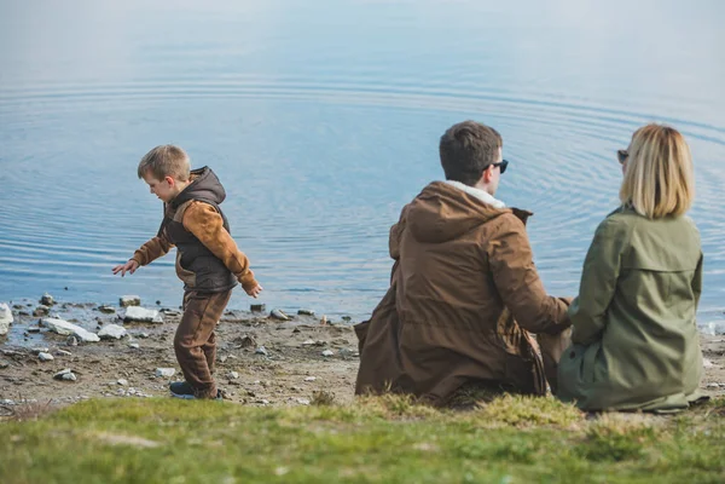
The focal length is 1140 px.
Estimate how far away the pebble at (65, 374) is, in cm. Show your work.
Edge pixels: (53, 377), (76, 378)
Real size ≈ 18.7 cm
Size in pixels = sqrt((76 - 53)^2 + (378 - 377)^2) = 23 px
Distance from the camera = focal length * real size / size in pixels = 1140 * 18.7 / 23 = 926.9 cm
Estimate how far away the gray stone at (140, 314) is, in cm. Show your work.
Edge pixels: (123, 314), (162, 317)
Real size ≈ 37.0 cm
Size in pixels = sqrt((162 - 123)^2 + (317 - 314)^2) = 39 px
Distance from the camera = focal length * real size / size in pixels = 1140 * 37.0 / 39 = 1081.5 cm
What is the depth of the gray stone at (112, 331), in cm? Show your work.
Edge pixels: (97, 332), (127, 332)
Real size ≈ 26.9 cm
Size in pixels = 127 - 97 = 30 px
Distance from the camera = focal length * real size / size in pixels = 1140 * 26.9 / 30 = 1022.2 cm
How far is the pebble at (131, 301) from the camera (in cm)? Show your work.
Edge pixels: (119, 302), (140, 299)
Real size ≈ 22.5 cm
Size in pixels = sqrt((140 - 119)^2 + (302 - 299)^2) = 21 px
Distance from the camera = focal length * real size / size in pixels = 1140 * 22.5 / 21 = 1221.4 cm
